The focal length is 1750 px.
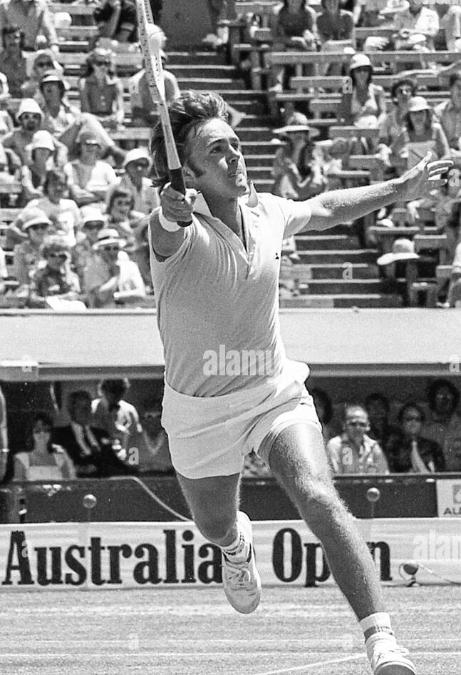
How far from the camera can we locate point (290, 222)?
696 centimetres

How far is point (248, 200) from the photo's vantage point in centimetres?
686

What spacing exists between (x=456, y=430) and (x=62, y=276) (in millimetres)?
4413

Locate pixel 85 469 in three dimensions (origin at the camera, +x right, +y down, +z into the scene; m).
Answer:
(-1.43, 1.30, 17.16)

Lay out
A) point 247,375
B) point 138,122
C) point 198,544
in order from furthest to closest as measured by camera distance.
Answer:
point 138,122, point 198,544, point 247,375

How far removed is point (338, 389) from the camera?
62.4ft

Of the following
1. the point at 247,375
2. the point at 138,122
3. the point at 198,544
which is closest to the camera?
the point at 247,375

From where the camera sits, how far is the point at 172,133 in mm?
6331

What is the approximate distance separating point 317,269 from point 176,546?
20.9 feet

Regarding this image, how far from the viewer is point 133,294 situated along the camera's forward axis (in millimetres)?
18377

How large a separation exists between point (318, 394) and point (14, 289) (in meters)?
3.37

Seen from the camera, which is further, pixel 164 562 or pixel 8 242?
pixel 8 242

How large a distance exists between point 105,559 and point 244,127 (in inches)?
352

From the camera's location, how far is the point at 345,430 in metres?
17.2

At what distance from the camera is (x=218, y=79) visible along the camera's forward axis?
23492 mm

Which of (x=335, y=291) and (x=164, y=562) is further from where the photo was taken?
(x=335, y=291)

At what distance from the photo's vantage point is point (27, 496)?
16113mm

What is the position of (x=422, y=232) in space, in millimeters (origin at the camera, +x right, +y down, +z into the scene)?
(2232, -1219, 20368)

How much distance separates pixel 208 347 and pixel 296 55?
53.4 feet

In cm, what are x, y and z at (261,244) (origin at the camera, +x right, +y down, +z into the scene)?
(12, -35, 665)

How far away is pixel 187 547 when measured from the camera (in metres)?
15.0

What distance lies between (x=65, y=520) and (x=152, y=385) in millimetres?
3143
